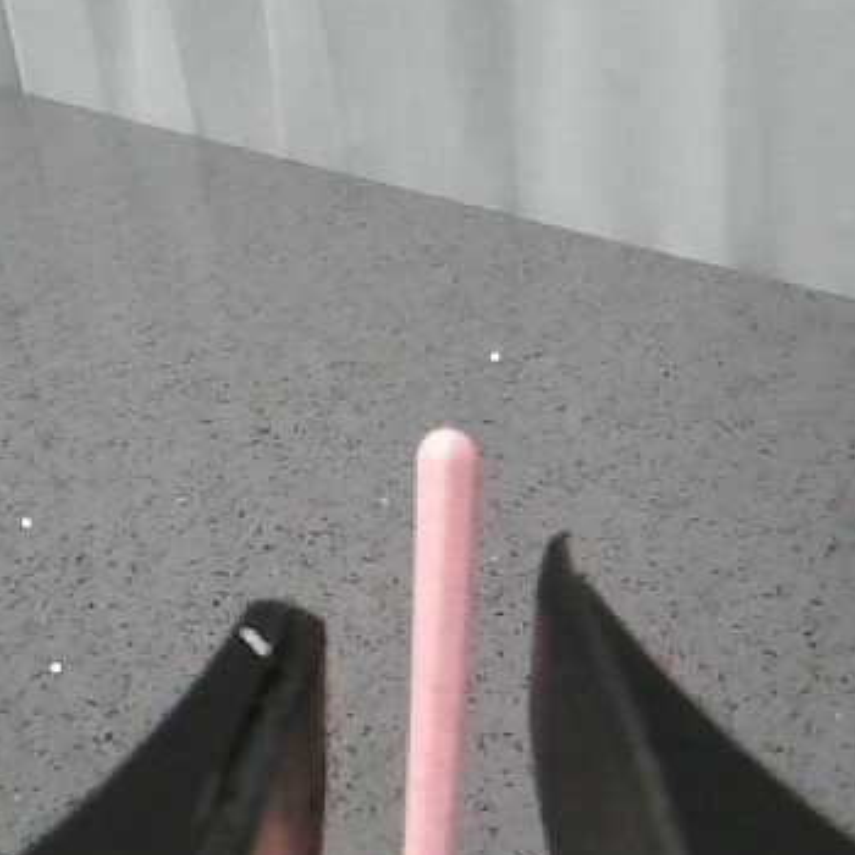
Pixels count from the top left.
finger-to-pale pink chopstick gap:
2.2 centimetres.
